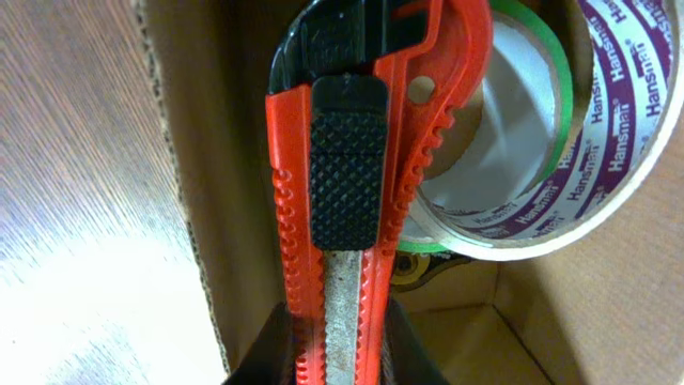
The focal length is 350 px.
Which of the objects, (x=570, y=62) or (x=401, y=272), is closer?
(x=570, y=62)

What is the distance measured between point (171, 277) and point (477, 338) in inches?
6.77

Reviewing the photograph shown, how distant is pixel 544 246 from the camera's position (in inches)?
4.11

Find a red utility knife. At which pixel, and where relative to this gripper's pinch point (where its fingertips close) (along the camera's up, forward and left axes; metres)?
(342, 160), offset (0.041, -0.028, -0.001)

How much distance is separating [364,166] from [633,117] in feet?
0.306

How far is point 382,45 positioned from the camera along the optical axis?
63 mm

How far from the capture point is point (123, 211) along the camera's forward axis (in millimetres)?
168

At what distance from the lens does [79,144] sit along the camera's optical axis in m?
0.153

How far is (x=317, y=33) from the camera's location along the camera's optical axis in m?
0.062

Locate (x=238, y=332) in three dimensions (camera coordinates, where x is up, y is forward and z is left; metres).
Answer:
(-0.036, 0.089, 0.026)

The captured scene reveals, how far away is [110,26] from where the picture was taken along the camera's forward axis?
0.137 m

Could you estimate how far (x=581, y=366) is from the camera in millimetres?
145

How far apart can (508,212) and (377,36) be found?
3.36 inches

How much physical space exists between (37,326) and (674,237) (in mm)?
285

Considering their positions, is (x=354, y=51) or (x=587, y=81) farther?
(x=587, y=81)

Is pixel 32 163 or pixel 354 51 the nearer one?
pixel 354 51

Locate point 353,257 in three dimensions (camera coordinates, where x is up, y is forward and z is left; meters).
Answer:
(-0.015, 0.079, -0.003)

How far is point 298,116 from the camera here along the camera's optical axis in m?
0.067
